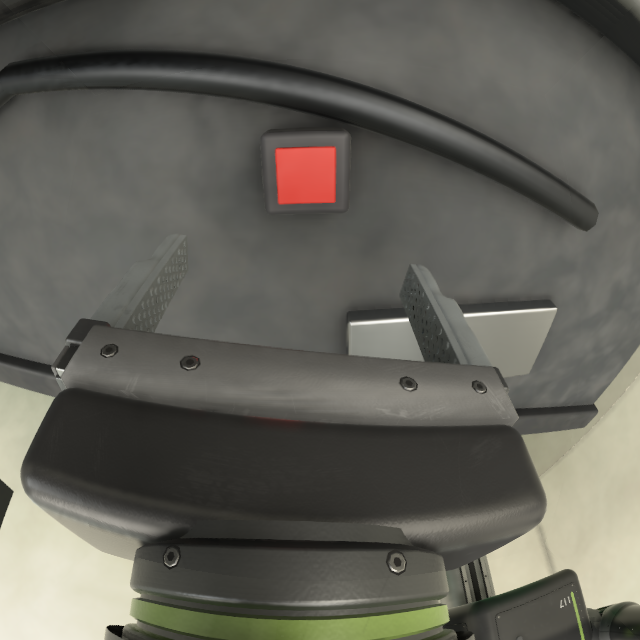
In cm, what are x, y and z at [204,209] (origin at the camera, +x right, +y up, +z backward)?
(-7.1, 6.8, -18.8)

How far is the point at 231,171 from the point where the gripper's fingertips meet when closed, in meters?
0.072

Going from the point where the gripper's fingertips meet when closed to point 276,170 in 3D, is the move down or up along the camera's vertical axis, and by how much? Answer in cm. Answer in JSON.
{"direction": "up", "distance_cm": 4.6}

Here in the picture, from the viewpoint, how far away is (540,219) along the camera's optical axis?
0.640ft

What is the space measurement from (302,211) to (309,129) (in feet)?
0.142

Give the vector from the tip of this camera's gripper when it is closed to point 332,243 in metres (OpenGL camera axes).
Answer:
(0.019, 0.021, -0.045)

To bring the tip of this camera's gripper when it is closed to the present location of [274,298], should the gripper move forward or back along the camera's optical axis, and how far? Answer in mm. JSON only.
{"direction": "forward", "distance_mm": 69}

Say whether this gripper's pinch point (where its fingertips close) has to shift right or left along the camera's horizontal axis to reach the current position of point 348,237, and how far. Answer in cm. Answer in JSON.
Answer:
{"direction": "right", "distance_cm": 2.9}

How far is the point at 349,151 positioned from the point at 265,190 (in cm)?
4.7

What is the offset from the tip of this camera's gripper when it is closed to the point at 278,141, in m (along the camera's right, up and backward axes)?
(-0.009, 0.059, 0.018)

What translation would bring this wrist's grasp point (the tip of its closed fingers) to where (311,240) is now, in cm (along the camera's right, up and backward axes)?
(0.6, 2.3, -4.4)

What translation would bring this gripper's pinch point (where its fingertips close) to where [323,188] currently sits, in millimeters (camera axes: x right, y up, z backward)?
(13, 38, 5)

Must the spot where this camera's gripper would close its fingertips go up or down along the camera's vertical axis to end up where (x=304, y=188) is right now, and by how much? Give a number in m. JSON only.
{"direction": "up", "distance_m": 0.038}

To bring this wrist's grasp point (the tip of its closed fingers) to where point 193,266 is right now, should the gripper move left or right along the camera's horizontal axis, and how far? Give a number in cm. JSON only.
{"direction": "left", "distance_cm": 7.5}

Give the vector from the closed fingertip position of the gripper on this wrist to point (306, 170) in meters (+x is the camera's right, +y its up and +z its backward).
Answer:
(0.004, 0.045, 0.011)

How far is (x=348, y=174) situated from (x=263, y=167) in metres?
0.043

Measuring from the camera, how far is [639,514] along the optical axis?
0.810 metres

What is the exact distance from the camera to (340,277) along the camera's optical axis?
22.2 cm

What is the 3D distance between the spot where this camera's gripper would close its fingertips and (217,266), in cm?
7.8

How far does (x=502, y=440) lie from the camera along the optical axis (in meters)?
0.064
